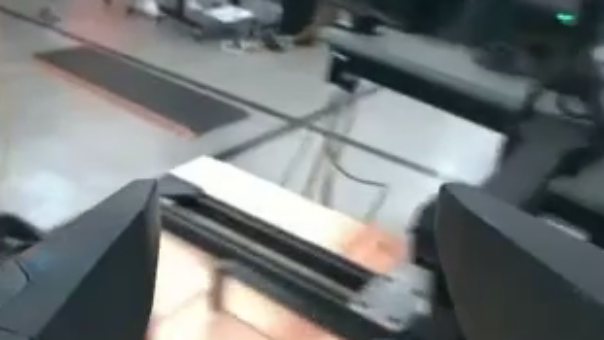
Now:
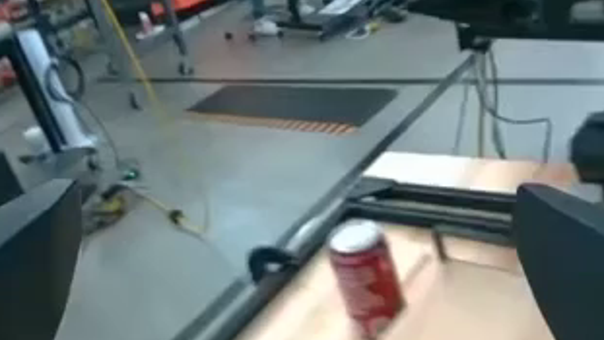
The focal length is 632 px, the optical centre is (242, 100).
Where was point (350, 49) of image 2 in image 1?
[220, 58]
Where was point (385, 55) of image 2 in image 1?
[251, 76]
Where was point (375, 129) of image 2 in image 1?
[213, 142]
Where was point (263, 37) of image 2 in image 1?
[140, 15]
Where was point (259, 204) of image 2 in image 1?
[66, 176]
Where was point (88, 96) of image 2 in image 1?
out of view
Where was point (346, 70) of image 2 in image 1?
[208, 78]
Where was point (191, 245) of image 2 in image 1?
out of view
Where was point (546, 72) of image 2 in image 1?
[389, 148]
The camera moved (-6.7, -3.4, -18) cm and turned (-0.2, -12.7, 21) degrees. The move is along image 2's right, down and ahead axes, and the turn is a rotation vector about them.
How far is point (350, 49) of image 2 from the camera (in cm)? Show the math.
In image 1: (220, 58)
Lens distortion: small
With the camera's turn undone = (220, 58) rotated by (0.2, 12.7, -21) degrees = (344, 40)
Parallax in y = 40 - 49 = -9 px, too small to triangulate
Depth by eye ≈ 444.7 cm
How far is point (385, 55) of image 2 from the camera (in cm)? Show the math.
In image 1: (251, 76)
Lens distortion: small
With the camera's turn undone = (251, 76) rotated by (0.2, 12.7, -21) degrees = (381, 46)
Parallax in y = 46 - 55 = -9 px, too small to triangulate
Depth by eye ≈ 410.4 cm
